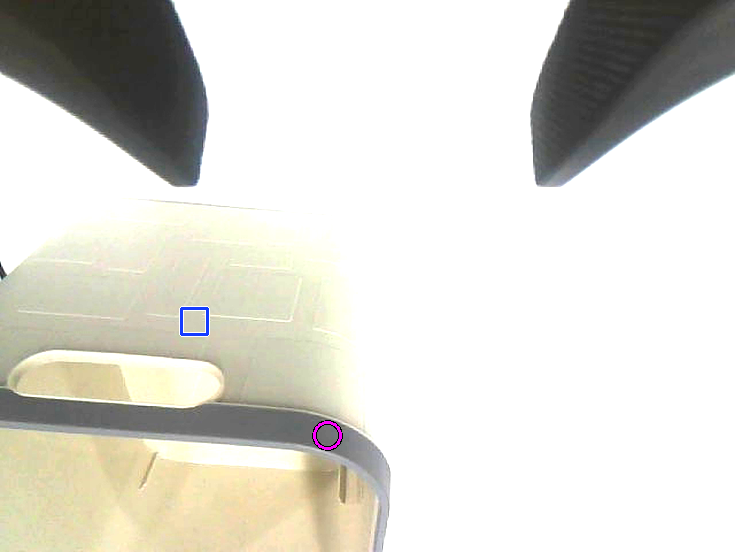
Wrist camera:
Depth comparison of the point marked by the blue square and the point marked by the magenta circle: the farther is the point marked by the blue square.
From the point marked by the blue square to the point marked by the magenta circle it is 98 millimeters.
